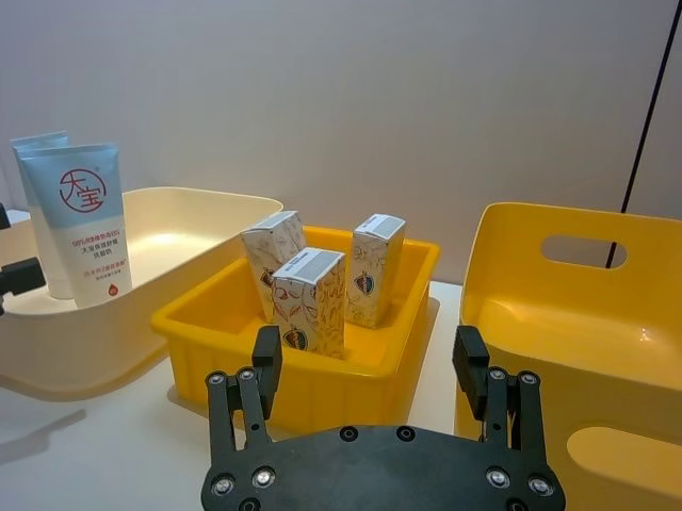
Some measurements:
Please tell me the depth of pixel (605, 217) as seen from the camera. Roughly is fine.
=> 16 inches.
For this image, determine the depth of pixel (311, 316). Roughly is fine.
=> 12 inches.
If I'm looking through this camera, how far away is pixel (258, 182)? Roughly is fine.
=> 23 inches.
